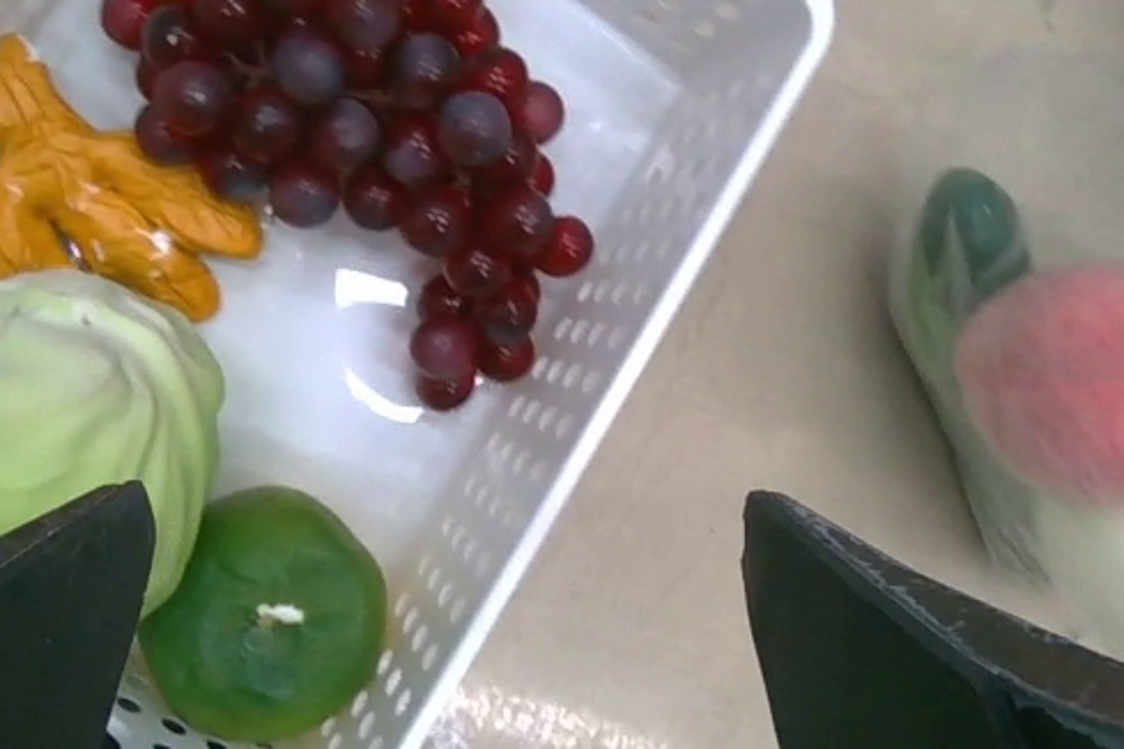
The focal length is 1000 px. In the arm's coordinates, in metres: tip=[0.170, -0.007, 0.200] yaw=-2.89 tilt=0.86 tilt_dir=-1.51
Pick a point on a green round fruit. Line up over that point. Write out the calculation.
Green round fruit: pixel (260, 639)
Going straight down, the gripper lands at: (345, 417)
Error right in the picture ≈ -0.028 m
Error up in the picture ≈ -0.059 m
Picture right, in the arm's axes = (cos(yaw), sin(yaw)) = (cos(-2.89), sin(-2.89)) = (-0.969, -0.249)
Picture up, in the arm's axes = (-sin(yaw), cos(yaw)) = (0.249, -0.969)
Move = error right × picture right + error up × picture up = -0.028 × (-0.969, -0.249) + (-0.059) × (0.249, -0.969) = (0.012, 0.064) m
Goal = tip + move = (0.170, -0.007) + (0.012, 0.064) = (0.182, 0.057) m
Length of the move = √(0.012² + 0.064²) = 0.065 m
Already lined up (within 0.02 m)? 0.065 ≥ 0.02, so no
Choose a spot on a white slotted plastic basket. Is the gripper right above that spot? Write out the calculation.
White slotted plastic basket: pixel (660, 1)
Going straight down, the gripper lands at: (345, 417)
Error right in the picture ≈ 0.097 m
Error up in the picture ≈ 0.136 m
Picture right, in the arm's axes = (cos(yaw), sin(yaw)) = (cos(-2.89), sin(-2.89)) = (-0.969, -0.249)
Picture up, in the arm's axes = (-sin(yaw), cos(yaw)) = (0.249, -0.969)
Move = error right × picture right + error up × picture up = 0.097 × (-0.969, -0.249) + 0.136 × (0.249, -0.969) = (-0.060, -0.156) m
Goal = tip + move = (0.170, -0.007) + (-0.060, -0.156) = (0.110, -0.163) m
Length of the move = √((-0.060)² + (-0.156)²) = 0.167 m
Lined up (within 0.02 m)? 0.167 ≥ 0.02, so no
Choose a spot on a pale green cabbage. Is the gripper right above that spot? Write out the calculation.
Pale green cabbage: pixel (37, 396)
Going straight down, the gripper lands at: (345, 417)
Error right in the picture ≈ -0.076 m
Error up in the picture ≈ 0.012 m
Picture right, in the arm's axes = (cos(yaw), sin(yaw)) = (cos(-2.89), sin(-2.89)) = (-0.969, -0.249)
Picture up, in the arm's axes = (-sin(yaw), cos(yaw)) = (0.249, -0.969)
Move = error right × picture right + error up × picture up = -0.076 × (-0.969, -0.249) + 0.012 × (0.249, -0.969) = (0.077, 0.007) m
Goal = tip + move = (0.170, -0.007) + (0.077, 0.007) = (0.247, 0.000) m
Length of the move = √(0.077² + 0.007²) = 0.077 m
Lined up (within 0.02 m)? 0.077 ≥ 0.02, so no
